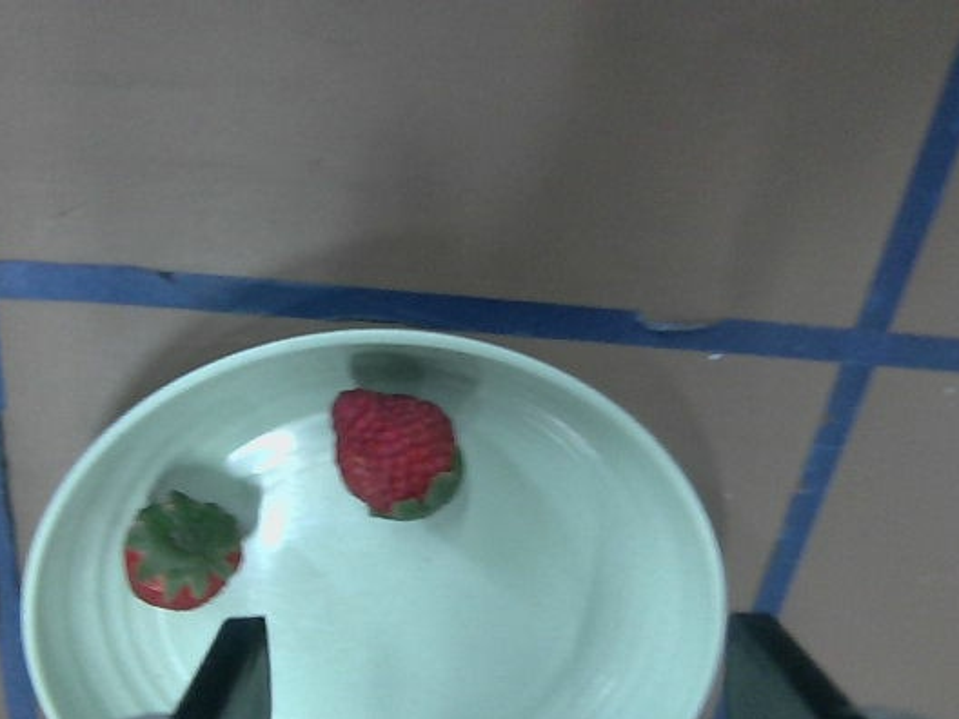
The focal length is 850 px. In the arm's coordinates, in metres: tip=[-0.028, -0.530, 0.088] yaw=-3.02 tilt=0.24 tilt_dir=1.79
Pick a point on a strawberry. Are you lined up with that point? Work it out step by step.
Strawberry: at (398, 458)
Where the gripper would land: (476, 448)
Gap right in the picture ≈ -0.020 m
Gap up in the picture ≈ 0.010 m
Picture right, in the arm's axes = (cos(yaw), sin(yaw)) = (cos(-3.02), sin(-3.02)) = (-0.993, -0.121)
Picture up, in the arm's axes = (-sin(yaw), cos(yaw)) = (0.121, -0.993)
Move = gap right × picture right + gap up × picture up = -0.020 × (-0.993, -0.121) + 0.010 × (0.121, -0.993) = (0.021, -0.008) m
New position = tip + move = (-0.028, -0.530) + (0.021, -0.008) = (-0.007, -0.538) m
Length of the move = √(0.021² + (-0.008)²) = 0.022 m
Lined up (within 0.02 m)? 0.022 ≥ 0.02, so no
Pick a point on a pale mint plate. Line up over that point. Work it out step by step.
Pale mint plate: at (496, 663)
Where the gripper would land: (476, 448)
Gap right in the picture ≈ 0.007 m
Gap up in the picture ≈ -0.077 m
Picture right, in the arm's axes = (cos(yaw), sin(yaw)) = (cos(-3.02), sin(-3.02)) = (-0.993, -0.121)
Picture up, in the arm's axes = (-sin(yaw), cos(yaw)) = (0.121, -0.993)
Move = gap right × picture right + gap up × picture up = 0.007 × (-0.993, -0.121) + (-0.077) × (0.121, -0.993) = (-0.016, 0.076) m
New position = tip + move = (-0.028, -0.530) + (-0.016, 0.076) = (-0.044, -0.454) m
Length of the move = √((-0.016)² + 0.076²) = 0.078 m
Lined up already (within 0.02 m)? 0.078 ≥ 0.02, so no
